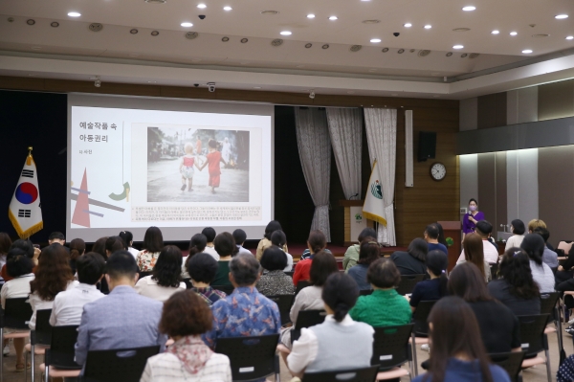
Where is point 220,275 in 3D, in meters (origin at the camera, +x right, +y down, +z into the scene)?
(-0.58, 0.74, 5.54)

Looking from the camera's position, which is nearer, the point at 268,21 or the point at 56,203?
the point at 268,21

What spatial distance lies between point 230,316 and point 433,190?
37.1ft

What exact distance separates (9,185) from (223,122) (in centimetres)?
421

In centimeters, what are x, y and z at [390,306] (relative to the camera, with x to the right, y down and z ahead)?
(64, 71, 390)

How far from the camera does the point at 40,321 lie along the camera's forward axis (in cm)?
422

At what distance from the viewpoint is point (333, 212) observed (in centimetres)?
1527

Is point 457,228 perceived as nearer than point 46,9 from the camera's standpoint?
No

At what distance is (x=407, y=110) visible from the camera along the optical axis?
546 inches

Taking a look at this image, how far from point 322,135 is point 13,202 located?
266 inches

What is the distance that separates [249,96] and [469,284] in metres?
9.87

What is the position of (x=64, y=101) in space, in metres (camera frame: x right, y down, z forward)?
(-4.38, -1.75, 12.48)

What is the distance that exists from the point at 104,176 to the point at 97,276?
7962 mm

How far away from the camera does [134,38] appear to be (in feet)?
34.1

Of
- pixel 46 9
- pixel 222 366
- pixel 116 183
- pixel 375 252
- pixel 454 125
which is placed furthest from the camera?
pixel 454 125

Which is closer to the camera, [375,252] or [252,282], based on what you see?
[252,282]

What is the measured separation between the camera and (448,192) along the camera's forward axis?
14.4m

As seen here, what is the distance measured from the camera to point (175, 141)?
12.1 metres

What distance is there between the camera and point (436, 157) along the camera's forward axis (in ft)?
46.8

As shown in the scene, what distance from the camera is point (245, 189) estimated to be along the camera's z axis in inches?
495

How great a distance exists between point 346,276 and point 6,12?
7433 millimetres

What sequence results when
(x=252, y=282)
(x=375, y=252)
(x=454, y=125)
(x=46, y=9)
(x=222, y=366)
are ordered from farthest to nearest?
(x=454, y=125) → (x=46, y=9) → (x=375, y=252) → (x=252, y=282) → (x=222, y=366)

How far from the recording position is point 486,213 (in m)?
13.7
